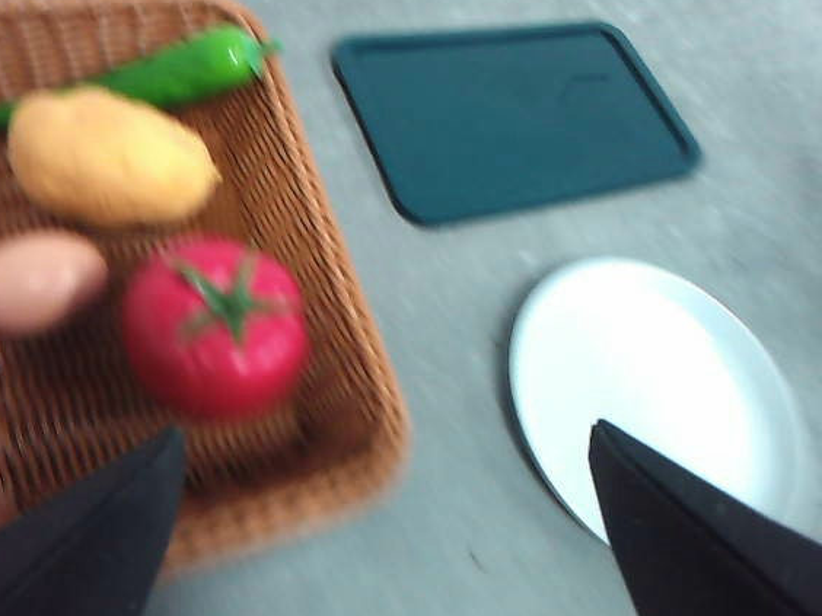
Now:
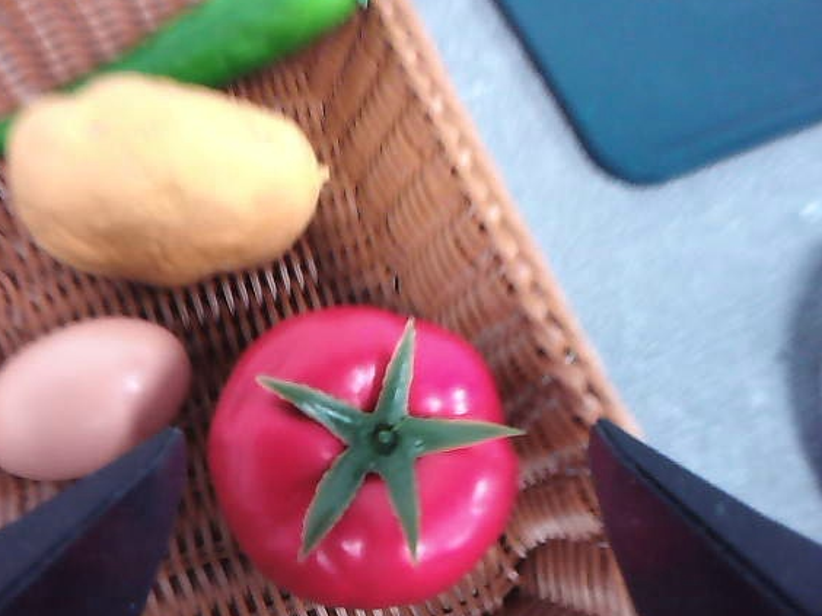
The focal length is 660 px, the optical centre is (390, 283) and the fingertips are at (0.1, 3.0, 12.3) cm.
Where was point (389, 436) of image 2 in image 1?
[236, 308]
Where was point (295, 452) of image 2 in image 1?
[176, 303]
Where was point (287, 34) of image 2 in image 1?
[204, 85]
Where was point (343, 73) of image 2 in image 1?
[238, 121]
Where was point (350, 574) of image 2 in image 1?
[202, 369]
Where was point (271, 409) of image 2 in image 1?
[166, 281]
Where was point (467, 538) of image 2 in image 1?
[272, 366]
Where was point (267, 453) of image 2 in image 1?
[160, 303]
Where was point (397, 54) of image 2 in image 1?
[274, 113]
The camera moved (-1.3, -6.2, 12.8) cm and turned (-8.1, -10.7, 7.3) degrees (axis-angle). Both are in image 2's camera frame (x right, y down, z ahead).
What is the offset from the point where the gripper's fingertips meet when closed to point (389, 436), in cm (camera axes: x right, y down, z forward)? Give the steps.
Same point in image 1: (236, 308)
Lens distortion: small
With the camera's turn undone = (236, 308) rotated by (8.1, 10.7, -7.3) degrees = (360, 226)
Shift in y = 226 - 436 = -210 px
Pixels from centre = 226 - 283 = -57 px
Depth = (focal length × move down - pixels from centre × move ahead) / shift = (660 × (-6.2) - (-57) × 12.8) / (-210) = (-4092 - (-729.6)) / (-210) = -3362.4 / (-210) = 16.0 cm
Right of the camera = (x - centre x) × depth / focal length = (389 - 390) × 16.0 / 660 = 0.0 cm
Down from the camera = (y - centre y) × depth / focal length = (436 - 283) × 16.0 / 660 = 3.7 cm
Offset = (right, down, depth) - fingertips = (0.0, 3.7, 16.0) - (0.1, 3.0, 12.3) = (-0.1, 0.7, 3.7) cm
Between the fingers? no
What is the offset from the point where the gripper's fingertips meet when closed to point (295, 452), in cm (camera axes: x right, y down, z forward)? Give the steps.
Same point in image 1: (176, 303)
Lens distortion: small
With the camera's turn undone = (176, 303) rotated by (8.1, 10.7, -7.3) degrees = (304, 229)
Shift in y = 229 - 452 = -223 px
Pixels from centre = 229 - 283 = -54 px
Depth = (focal length × move down - pixels from centre × move ahead) / shift = (660 × (-6.2) - (-54) × 12.8) / (-223) = (-4092 - (-691.2)) / (-223) = -3400.8 / (-223) = 15.3 cm
Right of the camera = (x - centre x) × depth / focal length = (295 - 390) × 15.3 / 660 = -2.2 cm
Down from the camera = (y - centre y) × depth / focal length = (452 - 283) × 15.3 / 660 = 3.9 cm
Offset = (right, down, depth) - fingertips = (-2.2, 3.9, 15.3) - (0.1, 3.0, 12.3) = (-2.3, 0.9, 3.0) cm
Between the fingers? no
